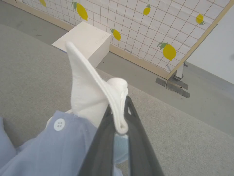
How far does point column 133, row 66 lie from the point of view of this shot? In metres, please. 0.865 metres
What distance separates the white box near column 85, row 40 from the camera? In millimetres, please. 706 millimetres
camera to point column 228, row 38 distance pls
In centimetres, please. 63.4 centimetres
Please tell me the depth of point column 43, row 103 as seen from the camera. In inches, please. 10.1 inches
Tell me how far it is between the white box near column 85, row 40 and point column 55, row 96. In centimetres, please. 53.2 centimetres
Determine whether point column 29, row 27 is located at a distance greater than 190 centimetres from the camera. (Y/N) N
